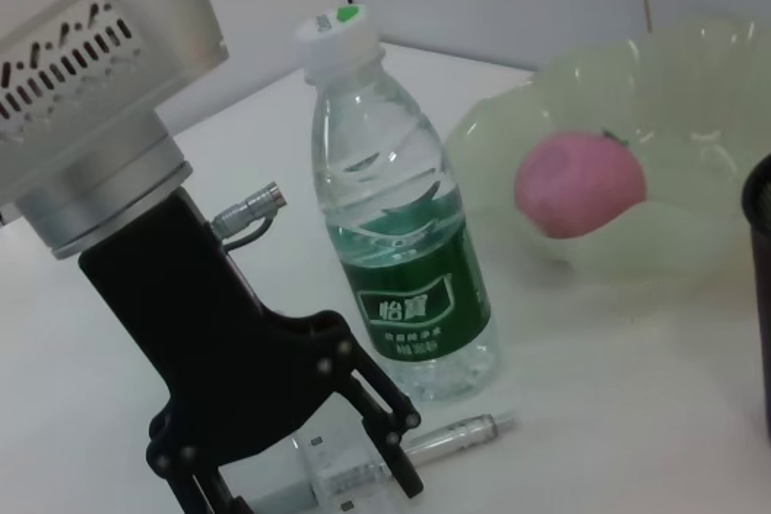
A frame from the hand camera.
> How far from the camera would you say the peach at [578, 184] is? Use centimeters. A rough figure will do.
45
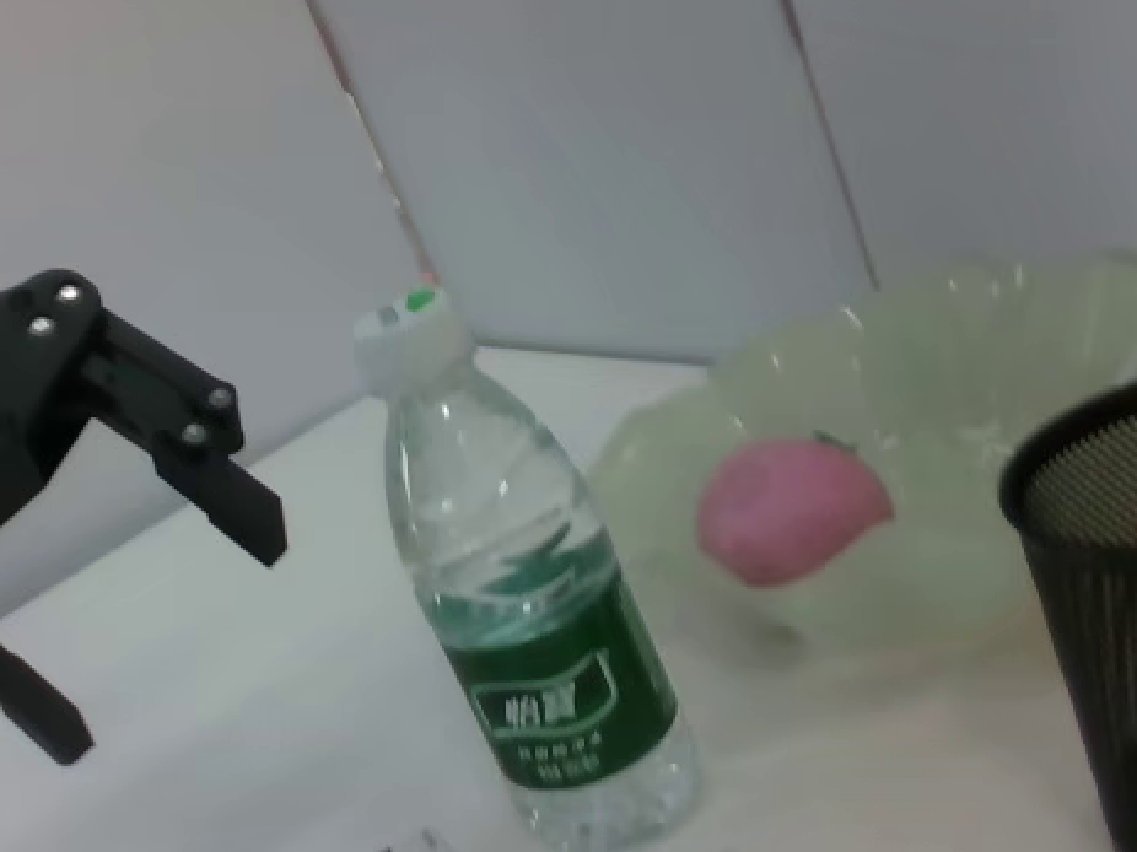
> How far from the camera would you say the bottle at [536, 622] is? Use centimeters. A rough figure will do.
42
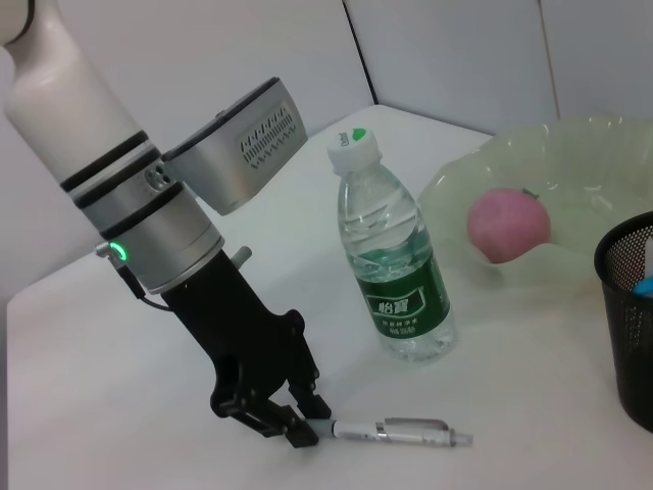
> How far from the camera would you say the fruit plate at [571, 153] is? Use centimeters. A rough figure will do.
57
